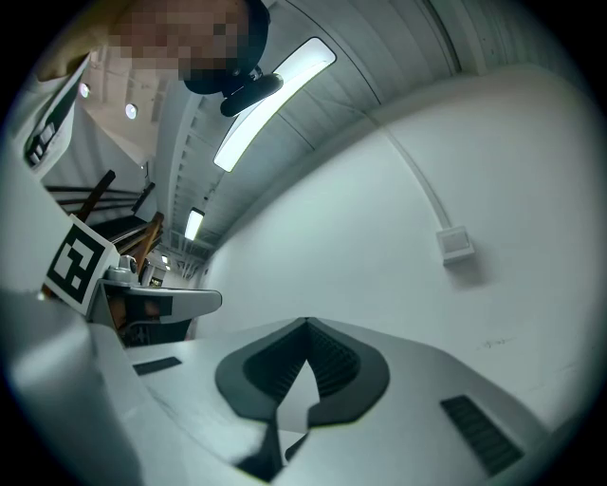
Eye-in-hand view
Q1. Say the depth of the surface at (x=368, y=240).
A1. 49.3 centimeters

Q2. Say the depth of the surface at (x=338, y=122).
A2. 101.5 centimeters

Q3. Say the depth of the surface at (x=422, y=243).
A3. 35.5 centimeters

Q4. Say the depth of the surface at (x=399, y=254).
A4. 39.4 centimeters

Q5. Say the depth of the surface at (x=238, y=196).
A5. 181.3 centimeters

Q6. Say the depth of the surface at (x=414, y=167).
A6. 45.1 centimeters

